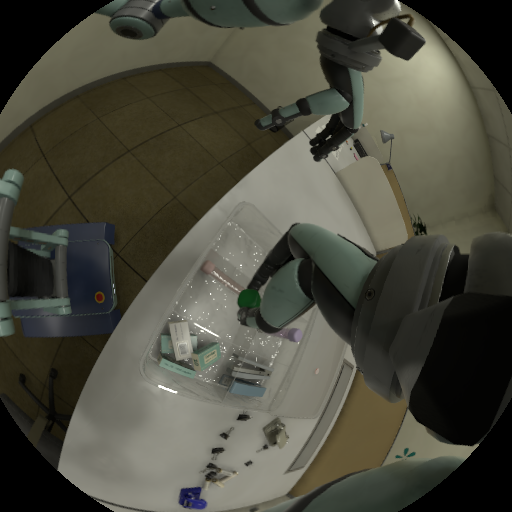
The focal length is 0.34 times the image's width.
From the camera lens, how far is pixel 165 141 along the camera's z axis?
0.986 meters

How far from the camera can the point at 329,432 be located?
0.411 m

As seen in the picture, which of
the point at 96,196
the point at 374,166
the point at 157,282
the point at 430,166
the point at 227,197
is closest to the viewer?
the point at 157,282

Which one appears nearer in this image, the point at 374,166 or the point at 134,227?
the point at 374,166

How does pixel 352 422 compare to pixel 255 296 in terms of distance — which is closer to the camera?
pixel 255 296

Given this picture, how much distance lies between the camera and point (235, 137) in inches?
55.62

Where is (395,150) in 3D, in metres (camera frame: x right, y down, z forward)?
(1.709, -1.292, 1.399)

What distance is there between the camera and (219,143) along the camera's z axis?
1.285 m

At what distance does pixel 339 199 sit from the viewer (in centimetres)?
67.8

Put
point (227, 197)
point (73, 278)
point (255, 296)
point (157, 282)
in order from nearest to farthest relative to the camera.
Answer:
point (255, 296), point (157, 282), point (227, 197), point (73, 278)

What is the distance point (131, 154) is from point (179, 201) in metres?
0.506

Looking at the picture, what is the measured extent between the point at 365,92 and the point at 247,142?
1537 millimetres

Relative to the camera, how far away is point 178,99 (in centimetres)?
108.0

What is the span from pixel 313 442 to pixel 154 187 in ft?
4.885

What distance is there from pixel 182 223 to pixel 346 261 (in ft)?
3.530

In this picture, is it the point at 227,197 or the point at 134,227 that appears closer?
the point at 227,197

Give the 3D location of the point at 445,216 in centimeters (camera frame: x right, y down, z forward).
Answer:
(279.9, -58.3, 146.2)

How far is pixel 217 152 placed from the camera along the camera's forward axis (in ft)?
4.121

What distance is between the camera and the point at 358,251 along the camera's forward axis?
0.241ft

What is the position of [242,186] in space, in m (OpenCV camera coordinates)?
(-0.029, -0.149, 0.356)

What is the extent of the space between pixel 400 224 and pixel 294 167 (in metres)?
0.695

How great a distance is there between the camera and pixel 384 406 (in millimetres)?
366

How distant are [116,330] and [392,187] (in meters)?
1.892
